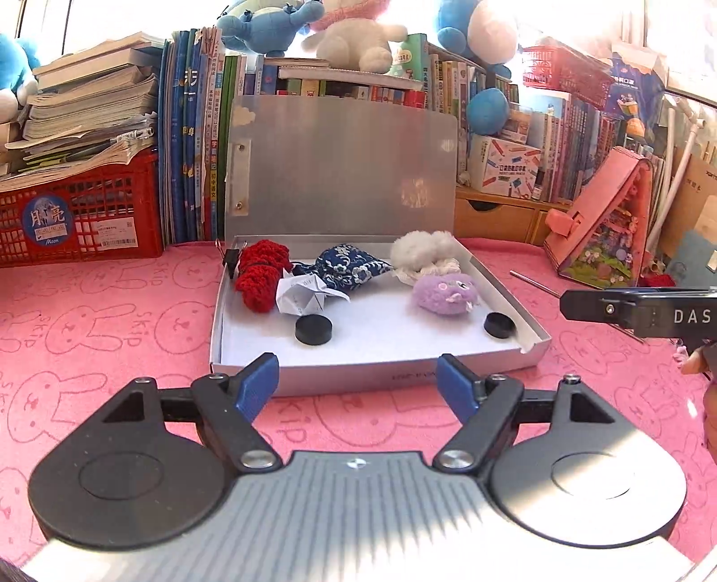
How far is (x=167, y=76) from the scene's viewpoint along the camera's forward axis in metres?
0.30

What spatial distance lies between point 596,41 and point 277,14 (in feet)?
2.64

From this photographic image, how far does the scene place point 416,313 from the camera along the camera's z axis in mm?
345

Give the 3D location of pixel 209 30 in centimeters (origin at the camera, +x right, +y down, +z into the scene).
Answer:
(-17.9, -30.1, 28.7)

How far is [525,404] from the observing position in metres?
0.09

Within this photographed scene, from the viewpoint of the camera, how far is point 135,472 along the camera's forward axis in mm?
46

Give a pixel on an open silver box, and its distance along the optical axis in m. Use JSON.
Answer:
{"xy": [393, 333], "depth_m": 0.313}

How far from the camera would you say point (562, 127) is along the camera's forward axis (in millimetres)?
492

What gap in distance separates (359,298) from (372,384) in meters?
0.13

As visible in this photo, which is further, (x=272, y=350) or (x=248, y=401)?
(x=272, y=350)

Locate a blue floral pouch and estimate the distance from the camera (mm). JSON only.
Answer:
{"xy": [347, 267], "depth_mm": 356}

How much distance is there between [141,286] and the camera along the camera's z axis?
0.32 meters

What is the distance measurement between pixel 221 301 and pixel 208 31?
32.2cm

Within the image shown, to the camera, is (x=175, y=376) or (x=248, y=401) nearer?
(x=248, y=401)

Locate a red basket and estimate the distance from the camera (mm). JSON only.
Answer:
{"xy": [77, 211], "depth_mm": 322}

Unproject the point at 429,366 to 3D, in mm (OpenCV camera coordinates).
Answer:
(54, 64, 244)

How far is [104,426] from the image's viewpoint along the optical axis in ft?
0.19

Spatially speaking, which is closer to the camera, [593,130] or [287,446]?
[287,446]

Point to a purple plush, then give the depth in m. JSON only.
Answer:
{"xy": [444, 291], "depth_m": 0.328}

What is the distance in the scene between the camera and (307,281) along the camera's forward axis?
0.30 metres

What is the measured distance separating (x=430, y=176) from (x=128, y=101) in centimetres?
40.4
